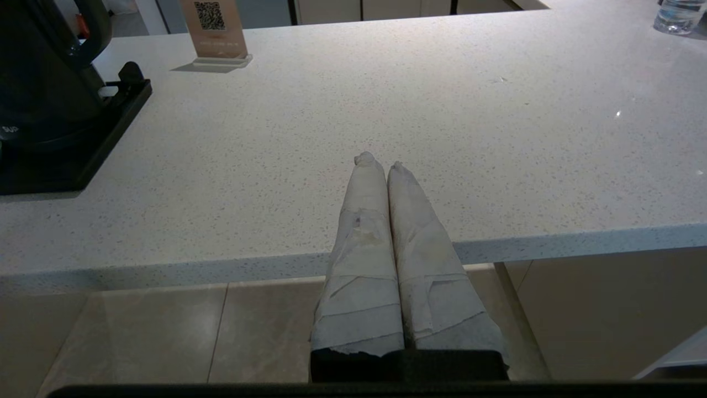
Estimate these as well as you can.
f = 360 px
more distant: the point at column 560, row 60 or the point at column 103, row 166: The point at column 560, row 60
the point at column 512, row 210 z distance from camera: 13.7 inches
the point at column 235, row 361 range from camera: 46.6 inches
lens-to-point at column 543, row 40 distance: 24.3 inches
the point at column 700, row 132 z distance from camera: 16.7 inches
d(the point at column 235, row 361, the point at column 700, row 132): 50.1 inches
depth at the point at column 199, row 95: 21.2 inches
